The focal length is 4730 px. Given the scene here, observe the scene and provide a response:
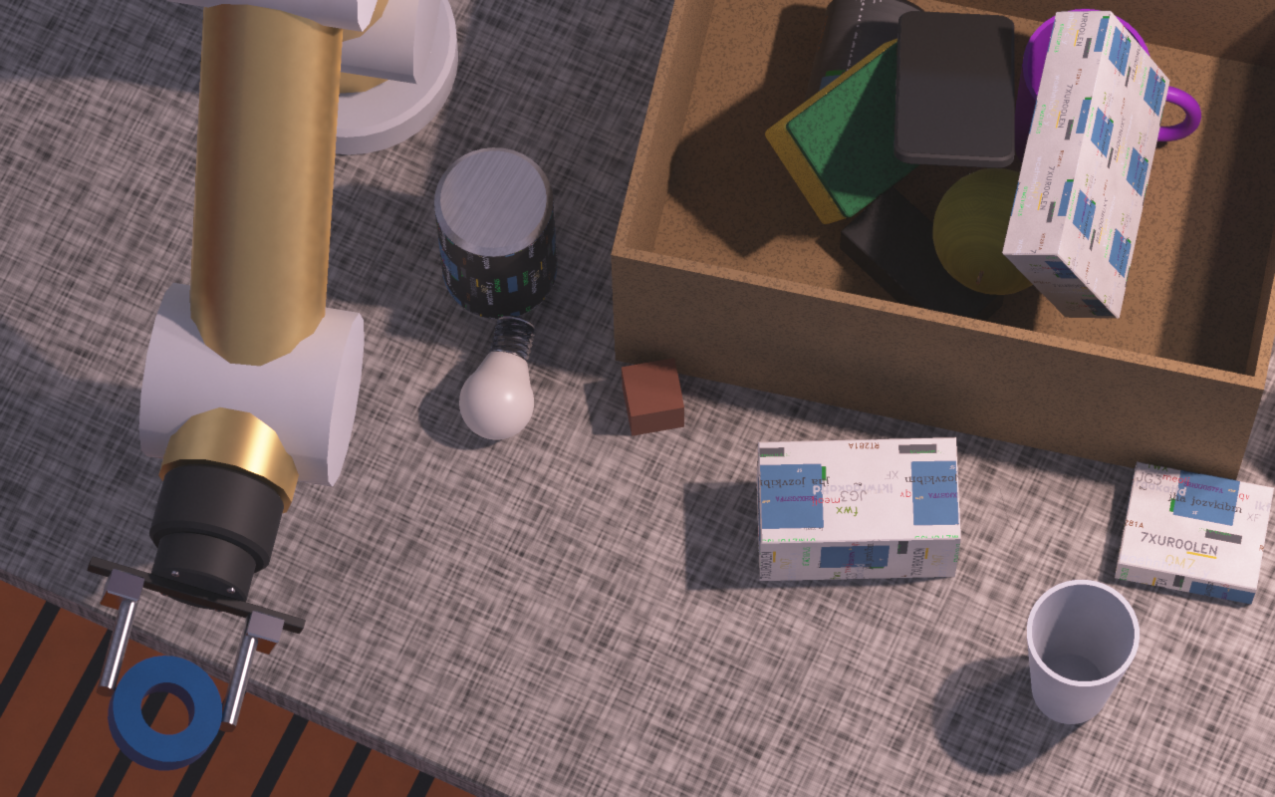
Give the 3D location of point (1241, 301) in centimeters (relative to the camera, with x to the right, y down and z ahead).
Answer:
(38.6, -6.2, 302.2)

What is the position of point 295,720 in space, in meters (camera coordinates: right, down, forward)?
(-0.281, 0.265, 3.886)

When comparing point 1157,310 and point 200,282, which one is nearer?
point 200,282

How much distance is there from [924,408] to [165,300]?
48.8 centimetres

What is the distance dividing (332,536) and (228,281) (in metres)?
0.25

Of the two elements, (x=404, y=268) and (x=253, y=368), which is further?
(x=404, y=268)

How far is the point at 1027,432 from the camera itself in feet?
9.74

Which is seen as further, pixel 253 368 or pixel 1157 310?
pixel 1157 310

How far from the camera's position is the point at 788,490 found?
2.91 metres

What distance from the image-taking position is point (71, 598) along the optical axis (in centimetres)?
296.1

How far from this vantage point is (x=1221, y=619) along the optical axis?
2.95m

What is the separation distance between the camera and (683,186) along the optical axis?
10.026 ft

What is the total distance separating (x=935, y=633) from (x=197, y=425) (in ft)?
1.59

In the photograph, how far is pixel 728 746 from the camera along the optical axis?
2.92 meters

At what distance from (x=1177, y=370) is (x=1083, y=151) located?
5.66 inches

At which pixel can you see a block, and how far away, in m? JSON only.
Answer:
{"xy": [652, 397], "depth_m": 2.969}

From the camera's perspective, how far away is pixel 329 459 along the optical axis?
111.35 inches

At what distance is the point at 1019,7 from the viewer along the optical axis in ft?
10.12
